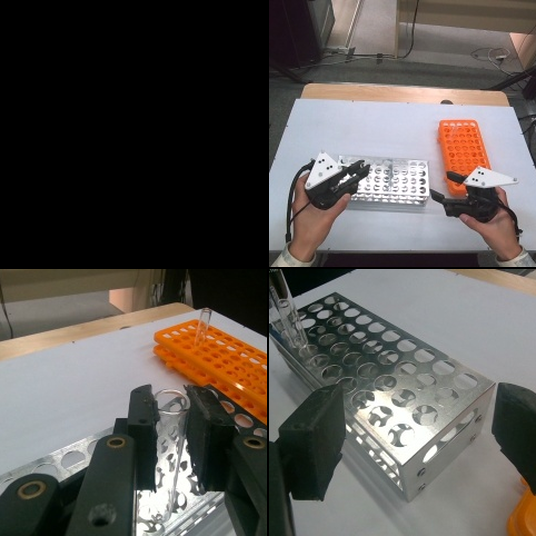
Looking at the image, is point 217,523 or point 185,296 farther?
point 185,296

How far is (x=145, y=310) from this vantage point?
26.01 inches

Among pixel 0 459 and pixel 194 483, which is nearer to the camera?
pixel 194 483

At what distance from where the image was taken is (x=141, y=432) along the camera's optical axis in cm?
7.8

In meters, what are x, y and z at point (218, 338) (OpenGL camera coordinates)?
(0.153, 0.115, -0.427)

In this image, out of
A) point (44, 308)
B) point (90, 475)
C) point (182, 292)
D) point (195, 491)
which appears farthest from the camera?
point (44, 308)

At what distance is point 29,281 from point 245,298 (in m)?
1.165

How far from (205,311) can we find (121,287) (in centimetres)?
151.3

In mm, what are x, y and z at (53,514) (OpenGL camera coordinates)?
(-19, -26, -58)

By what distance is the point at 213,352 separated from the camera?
15.25 inches

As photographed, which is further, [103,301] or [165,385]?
[103,301]

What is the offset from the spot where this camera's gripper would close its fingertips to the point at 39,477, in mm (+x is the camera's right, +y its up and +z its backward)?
(-39, -18, 47)

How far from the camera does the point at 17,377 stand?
38.3 cm

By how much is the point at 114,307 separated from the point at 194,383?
2.084 m

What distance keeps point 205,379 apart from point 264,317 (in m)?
0.923

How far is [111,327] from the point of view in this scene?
571 millimetres

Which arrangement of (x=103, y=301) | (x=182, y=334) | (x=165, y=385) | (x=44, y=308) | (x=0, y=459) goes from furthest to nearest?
(x=103, y=301), (x=44, y=308), (x=182, y=334), (x=165, y=385), (x=0, y=459)

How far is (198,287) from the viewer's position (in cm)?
143.4

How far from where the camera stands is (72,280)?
149.6cm

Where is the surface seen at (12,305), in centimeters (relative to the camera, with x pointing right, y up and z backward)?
(-105.4, 85.3, -215.1)

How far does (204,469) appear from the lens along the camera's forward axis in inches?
3.09

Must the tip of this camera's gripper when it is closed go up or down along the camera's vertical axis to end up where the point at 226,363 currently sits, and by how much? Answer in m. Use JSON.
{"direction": "up", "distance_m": 0.063}

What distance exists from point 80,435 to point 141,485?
23.6 cm

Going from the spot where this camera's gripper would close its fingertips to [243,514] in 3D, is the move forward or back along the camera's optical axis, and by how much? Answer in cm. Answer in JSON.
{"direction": "back", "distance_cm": 4.5}

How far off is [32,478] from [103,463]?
0.019 m

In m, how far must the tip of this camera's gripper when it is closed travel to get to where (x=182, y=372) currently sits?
0.320

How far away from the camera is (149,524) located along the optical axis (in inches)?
6.15
